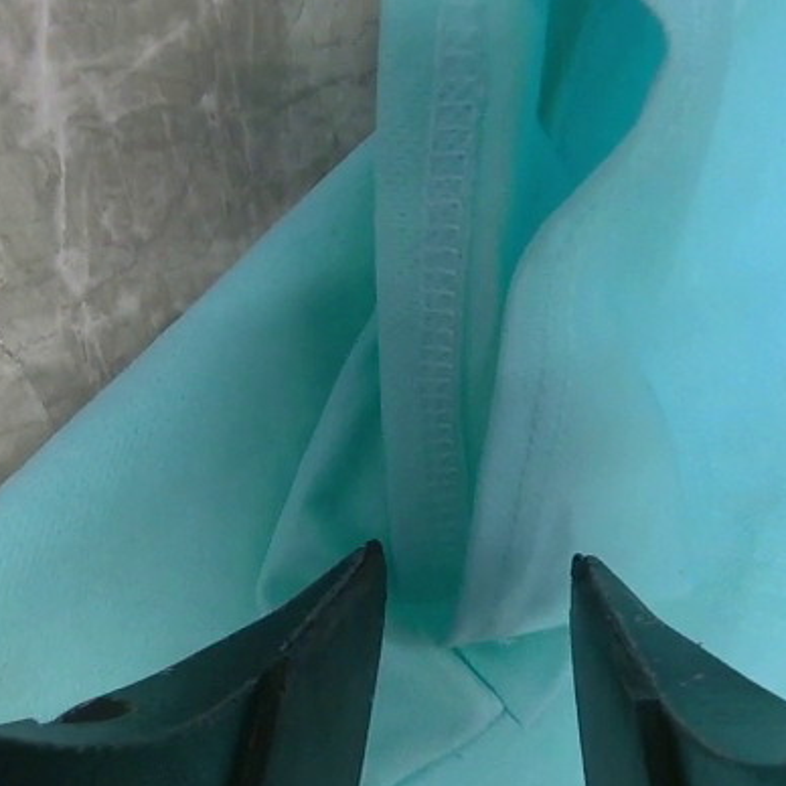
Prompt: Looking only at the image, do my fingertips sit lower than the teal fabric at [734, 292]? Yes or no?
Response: yes

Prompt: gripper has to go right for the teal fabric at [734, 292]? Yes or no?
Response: yes

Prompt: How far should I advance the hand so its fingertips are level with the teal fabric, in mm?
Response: 80

